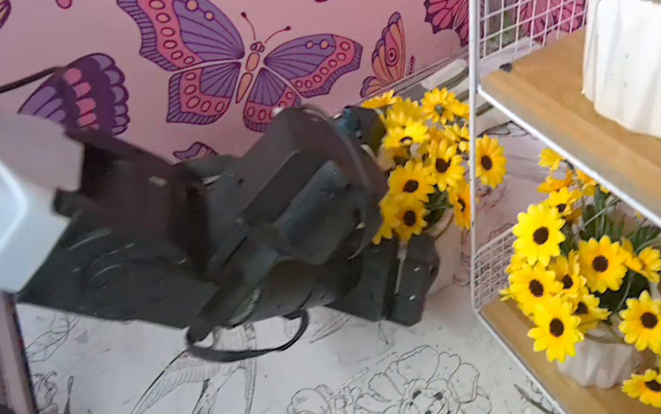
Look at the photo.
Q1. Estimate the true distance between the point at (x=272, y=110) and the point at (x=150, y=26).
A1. 17.7 cm.

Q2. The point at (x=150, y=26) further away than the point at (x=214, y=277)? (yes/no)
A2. Yes.

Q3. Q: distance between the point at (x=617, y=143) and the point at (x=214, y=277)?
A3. 22.6 cm.

